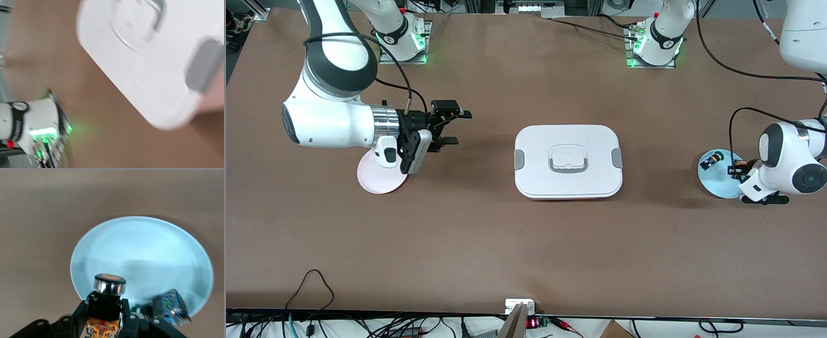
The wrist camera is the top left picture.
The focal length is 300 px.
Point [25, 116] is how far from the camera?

92 centimeters

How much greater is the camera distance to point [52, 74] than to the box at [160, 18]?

63 centimeters

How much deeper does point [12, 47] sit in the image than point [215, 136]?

89 centimeters

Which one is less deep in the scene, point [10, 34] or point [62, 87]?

point [62, 87]

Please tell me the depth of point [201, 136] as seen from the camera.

52 centimeters

